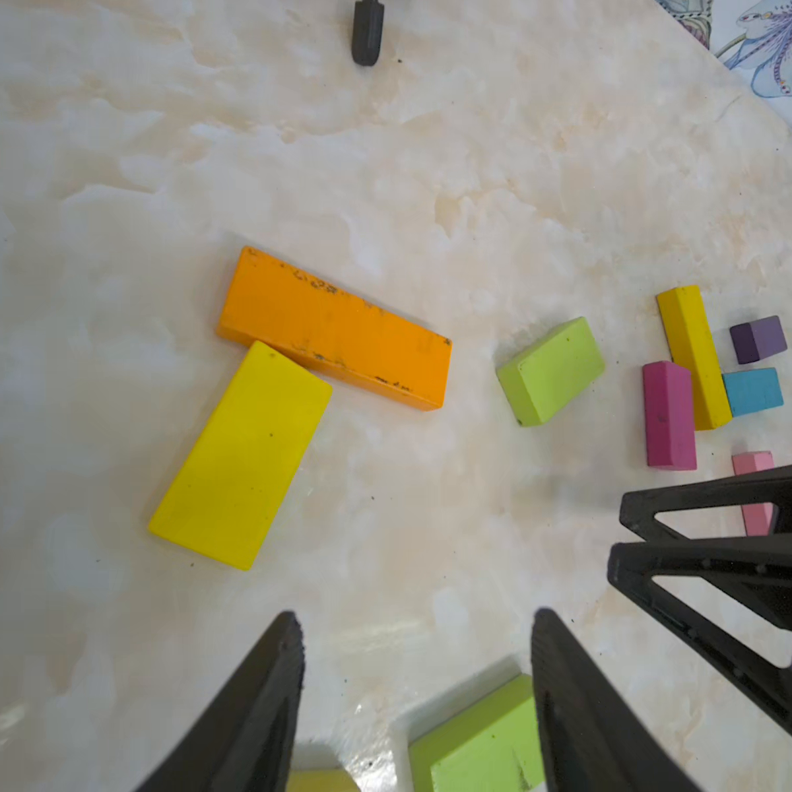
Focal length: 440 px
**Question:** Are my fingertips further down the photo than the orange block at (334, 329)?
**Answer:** Yes

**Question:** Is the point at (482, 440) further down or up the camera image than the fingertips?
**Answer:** Up

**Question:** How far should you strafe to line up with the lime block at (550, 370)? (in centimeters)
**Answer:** 6.3 centimeters to the right

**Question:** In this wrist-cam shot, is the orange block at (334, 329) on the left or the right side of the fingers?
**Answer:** Left

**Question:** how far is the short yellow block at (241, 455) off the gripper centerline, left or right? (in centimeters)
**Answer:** 5.4 centimeters to the left

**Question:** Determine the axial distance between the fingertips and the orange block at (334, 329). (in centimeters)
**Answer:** About 8.8 centimeters

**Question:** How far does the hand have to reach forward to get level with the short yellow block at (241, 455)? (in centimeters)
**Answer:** About 4.9 centimeters

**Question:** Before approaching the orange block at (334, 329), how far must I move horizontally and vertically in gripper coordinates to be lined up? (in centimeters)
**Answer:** 3.0 centimeters to the left and 3.4 centimeters up

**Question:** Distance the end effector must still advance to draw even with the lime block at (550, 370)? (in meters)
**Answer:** About 0.132 meters

